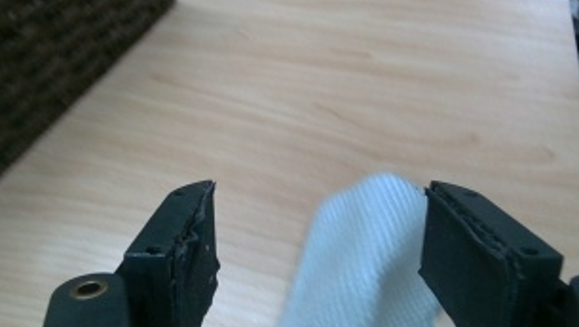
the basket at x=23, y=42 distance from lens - 9.2in.
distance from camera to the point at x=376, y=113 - 10.3in.
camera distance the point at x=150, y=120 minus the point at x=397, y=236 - 3.5in.
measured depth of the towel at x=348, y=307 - 6.3in.
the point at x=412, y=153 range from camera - 9.5in.
